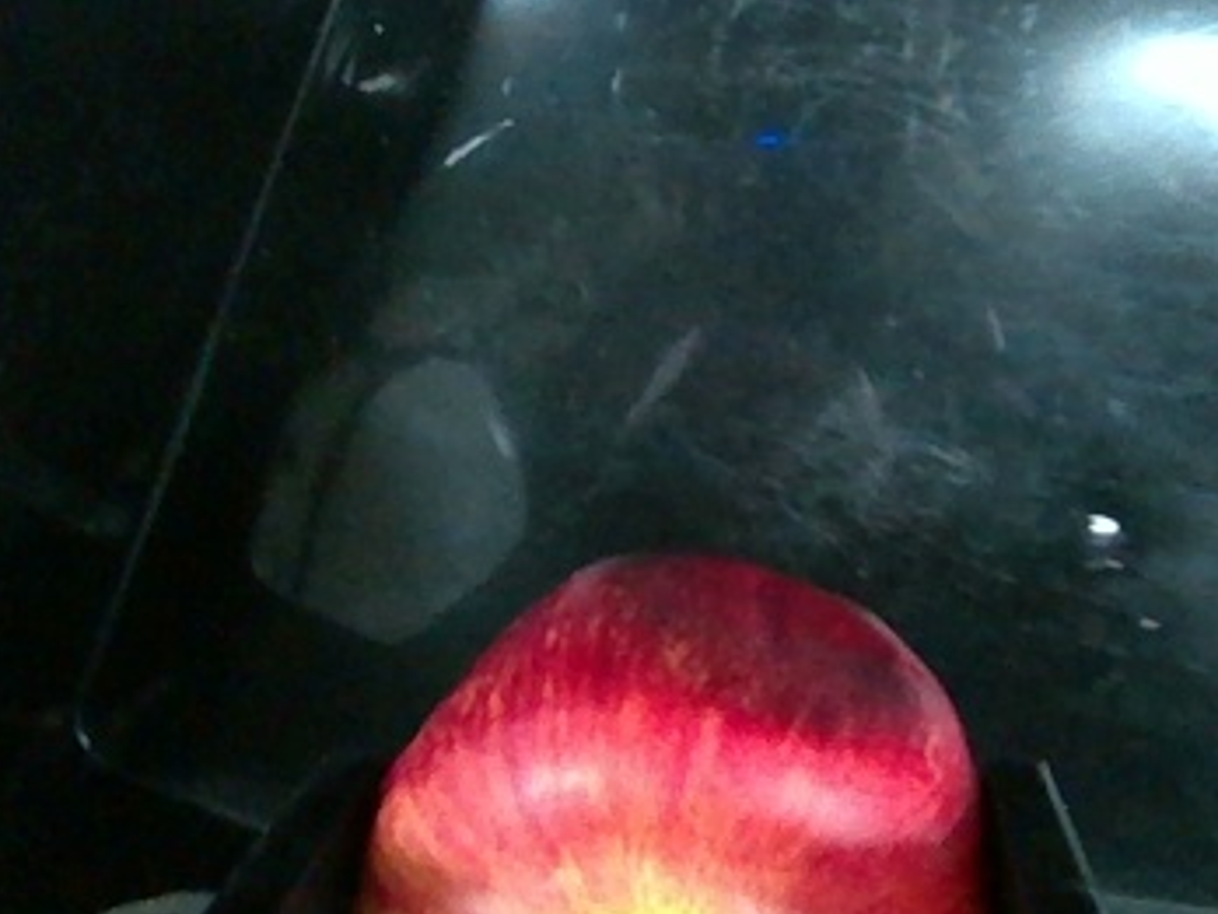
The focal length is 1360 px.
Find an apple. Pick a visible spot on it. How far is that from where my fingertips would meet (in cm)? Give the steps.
Where the fingertips would meet: at (682, 861), depth: about 16.4 cm
Apple: at (673, 880), depth: about 12.5 cm
Forward = object depth - fingertip depth = 12.5 - 16.4 = -3.9 cm
Right of the fingertips: about 0.2 cm
Down from the fingertips: about -1.3 cm
Distance = sqrt(forward^2 + right^2 + down^2) = sqrt((-3.9)^2 + 0.2^2 + (-1.3)^2) = 4.1 cm
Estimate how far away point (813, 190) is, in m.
0.219
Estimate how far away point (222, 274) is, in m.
0.221
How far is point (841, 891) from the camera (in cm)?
12.5
